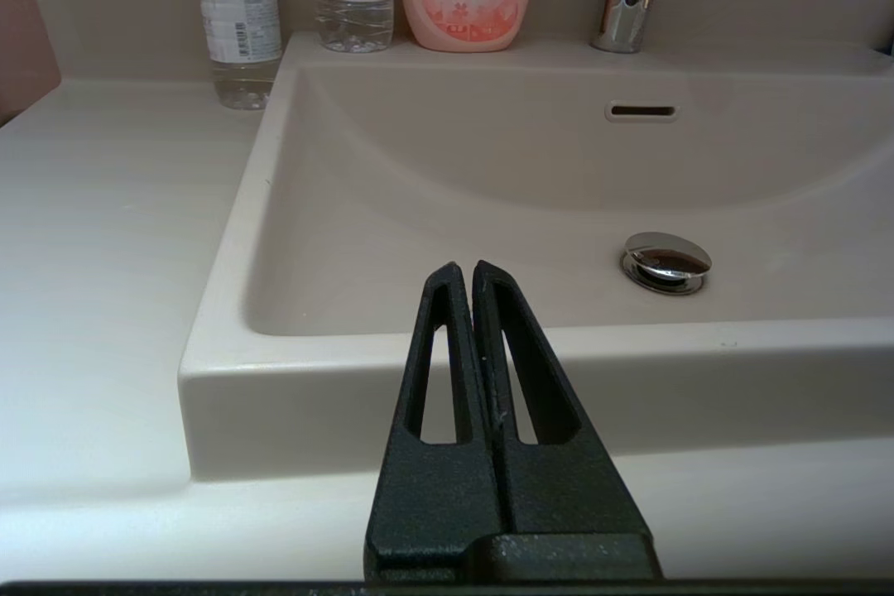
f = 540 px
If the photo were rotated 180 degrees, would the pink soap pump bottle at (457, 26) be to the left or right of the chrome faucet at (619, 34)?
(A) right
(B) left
A
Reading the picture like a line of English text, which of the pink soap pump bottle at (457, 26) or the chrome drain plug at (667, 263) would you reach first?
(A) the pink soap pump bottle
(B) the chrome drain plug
A
